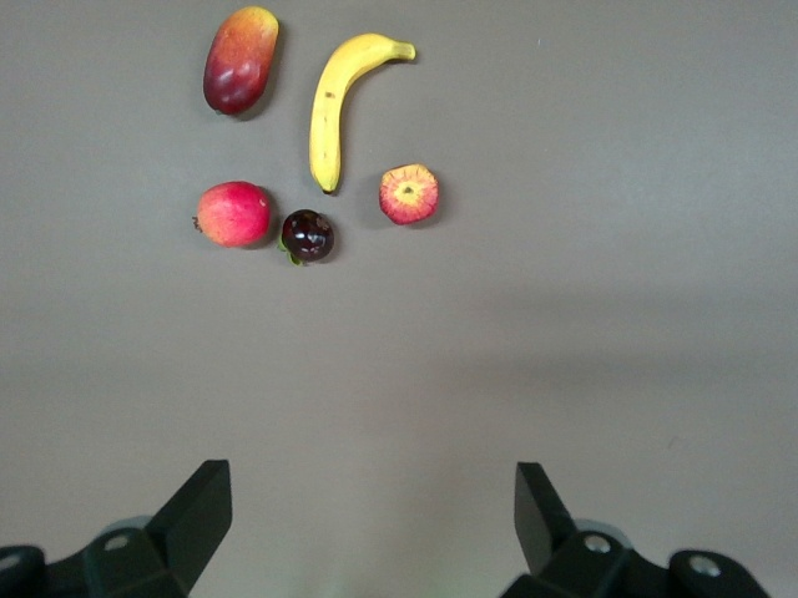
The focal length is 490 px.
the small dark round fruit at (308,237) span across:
6cm.
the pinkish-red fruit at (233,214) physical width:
8cm.
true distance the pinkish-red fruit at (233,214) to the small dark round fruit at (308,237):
8cm.
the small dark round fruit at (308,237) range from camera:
54cm.
